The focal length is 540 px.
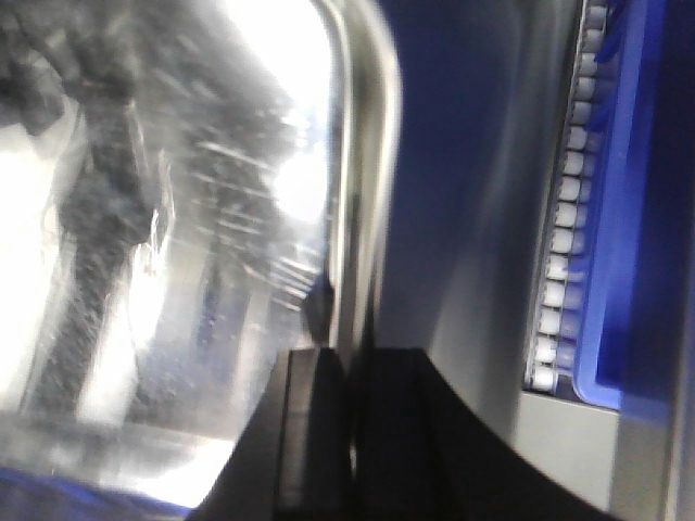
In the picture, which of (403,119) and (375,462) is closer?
(375,462)

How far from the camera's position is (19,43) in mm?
187

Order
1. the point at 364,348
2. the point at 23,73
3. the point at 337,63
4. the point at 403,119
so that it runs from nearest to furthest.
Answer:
the point at 364,348
the point at 337,63
the point at 23,73
the point at 403,119

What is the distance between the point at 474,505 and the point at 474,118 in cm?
19.9

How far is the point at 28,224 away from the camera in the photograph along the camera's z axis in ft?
0.625

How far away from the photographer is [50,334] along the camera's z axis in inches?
7.27

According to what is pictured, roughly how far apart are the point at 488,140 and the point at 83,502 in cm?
21.6

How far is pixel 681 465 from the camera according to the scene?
0.500ft

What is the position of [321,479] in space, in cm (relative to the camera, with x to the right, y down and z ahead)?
(-0.3, 3.4, 7.7)

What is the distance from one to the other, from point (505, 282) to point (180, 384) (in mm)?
133

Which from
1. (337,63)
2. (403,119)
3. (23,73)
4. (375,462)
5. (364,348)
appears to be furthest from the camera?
(403,119)

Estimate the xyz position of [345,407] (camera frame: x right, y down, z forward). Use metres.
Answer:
(0.000, 0.031, 0.101)

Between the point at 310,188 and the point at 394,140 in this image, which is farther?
the point at 394,140

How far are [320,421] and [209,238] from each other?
0.091 meters

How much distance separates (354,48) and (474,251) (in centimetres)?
10.8

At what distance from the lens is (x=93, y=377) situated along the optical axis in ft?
0.587

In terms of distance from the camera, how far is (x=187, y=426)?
0.173 metres

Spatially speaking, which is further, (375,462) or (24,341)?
(24,341)

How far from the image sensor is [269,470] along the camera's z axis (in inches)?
3.06

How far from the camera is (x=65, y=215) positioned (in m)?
0.187

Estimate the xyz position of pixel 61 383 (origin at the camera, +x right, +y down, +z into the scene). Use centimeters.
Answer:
(-9.6, 4.8, 18.3)

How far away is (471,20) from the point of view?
0.236 m
